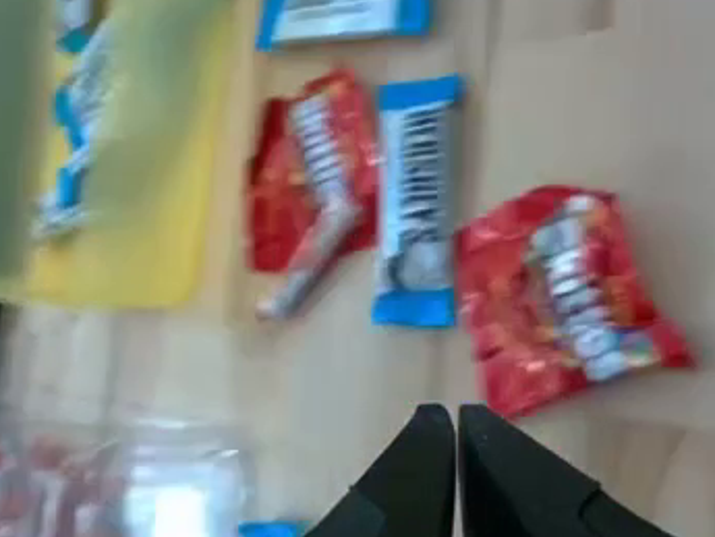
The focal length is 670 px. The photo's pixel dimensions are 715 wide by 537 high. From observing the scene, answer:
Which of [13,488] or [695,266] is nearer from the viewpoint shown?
[695,266]

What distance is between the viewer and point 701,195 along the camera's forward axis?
19.9 cm

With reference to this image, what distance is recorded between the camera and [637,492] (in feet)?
0.646

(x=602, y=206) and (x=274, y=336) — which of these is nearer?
(x=602, y=206)

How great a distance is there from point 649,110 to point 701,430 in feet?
0.331

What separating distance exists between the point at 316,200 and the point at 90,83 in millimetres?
198

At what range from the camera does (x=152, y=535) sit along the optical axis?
33.4cm

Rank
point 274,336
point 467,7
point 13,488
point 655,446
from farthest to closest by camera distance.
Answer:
point 13,488 > point 274,336 > point 467,7 > point 655,446

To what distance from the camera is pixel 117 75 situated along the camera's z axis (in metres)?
0.296

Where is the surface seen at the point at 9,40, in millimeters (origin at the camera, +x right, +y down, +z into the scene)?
(-219, -143, 443)

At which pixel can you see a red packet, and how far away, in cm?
(564, 297), 20.8 cm

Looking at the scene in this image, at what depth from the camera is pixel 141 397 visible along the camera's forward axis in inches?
13.95

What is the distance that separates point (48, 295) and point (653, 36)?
35.6 cm

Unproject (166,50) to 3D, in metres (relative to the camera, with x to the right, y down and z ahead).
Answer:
(-0.086, -0.099, 0.318)

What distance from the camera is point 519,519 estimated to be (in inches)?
2.63

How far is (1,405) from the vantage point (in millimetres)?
444

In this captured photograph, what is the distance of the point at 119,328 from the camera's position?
376 millimetres

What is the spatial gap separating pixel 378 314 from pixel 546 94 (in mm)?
100
